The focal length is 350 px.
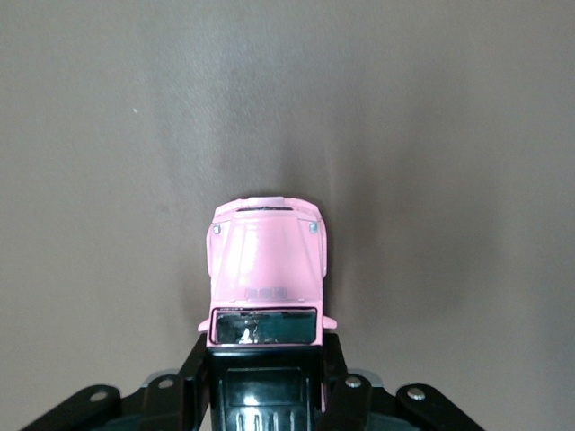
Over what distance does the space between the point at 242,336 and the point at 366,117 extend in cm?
10.5

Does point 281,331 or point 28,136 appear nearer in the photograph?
point 281,331

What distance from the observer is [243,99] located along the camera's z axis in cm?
15.5

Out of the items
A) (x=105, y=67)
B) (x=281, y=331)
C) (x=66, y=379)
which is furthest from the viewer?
(x=66, y=379)

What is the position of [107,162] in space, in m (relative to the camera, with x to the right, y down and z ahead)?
(-0.086, -0.026, 0.162)

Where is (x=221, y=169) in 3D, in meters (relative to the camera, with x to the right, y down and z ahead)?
(-0.032, -0.023, 0.161)

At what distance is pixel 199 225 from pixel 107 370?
9.7cm

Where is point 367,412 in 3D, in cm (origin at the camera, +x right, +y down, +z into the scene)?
(2.3, 5.7, 10.2)

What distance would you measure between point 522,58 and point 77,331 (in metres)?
0.248

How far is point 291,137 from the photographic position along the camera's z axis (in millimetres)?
157

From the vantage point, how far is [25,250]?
6.77 inches

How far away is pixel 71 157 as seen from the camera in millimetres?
162

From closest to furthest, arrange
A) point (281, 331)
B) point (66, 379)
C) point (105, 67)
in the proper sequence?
point (281, 331) → point (105, 67) → point (66, 379)

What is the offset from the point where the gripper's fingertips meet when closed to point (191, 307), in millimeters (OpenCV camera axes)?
(-40, -17, 12)

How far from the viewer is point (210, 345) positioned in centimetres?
13.0

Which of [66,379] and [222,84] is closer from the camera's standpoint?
[222,84]

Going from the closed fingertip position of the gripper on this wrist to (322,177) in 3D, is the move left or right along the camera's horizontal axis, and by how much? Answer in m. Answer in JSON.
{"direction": "right", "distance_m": 0.025}

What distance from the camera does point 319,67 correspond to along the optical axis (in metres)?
0.149

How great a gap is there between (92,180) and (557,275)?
229mm

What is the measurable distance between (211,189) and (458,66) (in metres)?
0.121

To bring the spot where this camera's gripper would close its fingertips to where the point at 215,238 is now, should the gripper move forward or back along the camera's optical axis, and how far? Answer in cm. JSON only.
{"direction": "back", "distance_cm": 2.1}

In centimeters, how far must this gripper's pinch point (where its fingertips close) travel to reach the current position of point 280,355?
3.6

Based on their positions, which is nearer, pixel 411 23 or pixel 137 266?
pixel 411 23

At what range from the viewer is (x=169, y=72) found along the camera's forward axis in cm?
15.3

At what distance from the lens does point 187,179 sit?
6.40 inches

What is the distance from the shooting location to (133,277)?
173mm
